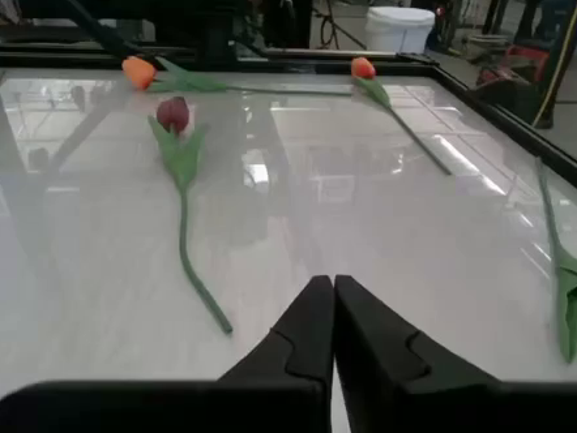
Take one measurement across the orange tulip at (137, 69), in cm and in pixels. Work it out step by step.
True span: about 4.6 cm
Edge pixels: (127, 59), (150, 82)
Span in the image = sqrt((150 - 127)^2 + (82 - 59)^2) = 33 px
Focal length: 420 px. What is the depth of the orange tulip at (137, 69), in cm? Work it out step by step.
Depth = focal length * true span / span in the image = 420 * 4.6 / 33 = 58.5 cm
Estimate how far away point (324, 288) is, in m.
0.095
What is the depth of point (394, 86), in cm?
69.5
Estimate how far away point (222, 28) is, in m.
0.656
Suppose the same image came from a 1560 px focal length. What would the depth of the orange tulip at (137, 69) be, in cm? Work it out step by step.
Depth = focal length * true span / span in the image = 1560 * 4.6 / 33 = 217.5 cm
